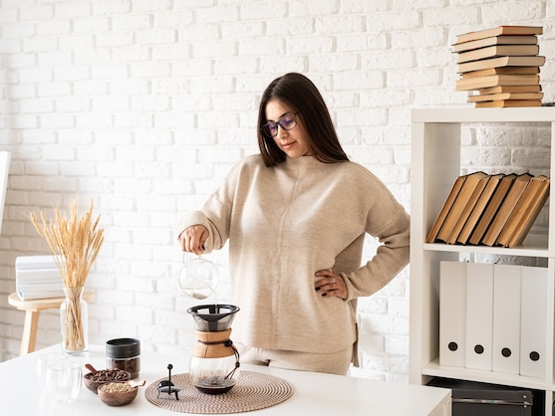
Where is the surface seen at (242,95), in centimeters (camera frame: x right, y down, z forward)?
(-15, -50, 351)

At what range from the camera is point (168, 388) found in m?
2.07

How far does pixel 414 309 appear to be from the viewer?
2.60 meters

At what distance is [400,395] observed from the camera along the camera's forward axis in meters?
2.07

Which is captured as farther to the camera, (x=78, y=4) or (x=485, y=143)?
(x=78, y=4)

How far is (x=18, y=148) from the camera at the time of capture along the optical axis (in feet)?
13.6

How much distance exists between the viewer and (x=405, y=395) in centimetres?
207

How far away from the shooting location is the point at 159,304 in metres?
3.81

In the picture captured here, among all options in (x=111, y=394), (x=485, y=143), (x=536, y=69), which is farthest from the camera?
(x=485, y=143)

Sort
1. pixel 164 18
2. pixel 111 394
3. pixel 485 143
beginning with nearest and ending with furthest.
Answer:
1. pixel 111 394
2. pixel 485 143
3. pixel 164 18

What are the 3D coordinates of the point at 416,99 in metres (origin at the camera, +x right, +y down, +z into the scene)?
(0.54, -0.43, 3.13)

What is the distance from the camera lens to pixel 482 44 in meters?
2.44

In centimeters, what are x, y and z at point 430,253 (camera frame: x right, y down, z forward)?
(51, 15, 266)

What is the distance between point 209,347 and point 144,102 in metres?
1.99

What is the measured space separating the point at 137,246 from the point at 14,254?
0.81 meters

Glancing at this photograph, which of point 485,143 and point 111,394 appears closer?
point 111,394

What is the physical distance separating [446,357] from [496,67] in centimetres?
95

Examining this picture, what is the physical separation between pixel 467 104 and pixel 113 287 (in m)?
1.94

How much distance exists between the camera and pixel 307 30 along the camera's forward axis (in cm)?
333

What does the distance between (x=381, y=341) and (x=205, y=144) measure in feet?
3.84

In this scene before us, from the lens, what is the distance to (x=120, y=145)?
3.85 m

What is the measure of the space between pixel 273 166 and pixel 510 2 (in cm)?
108
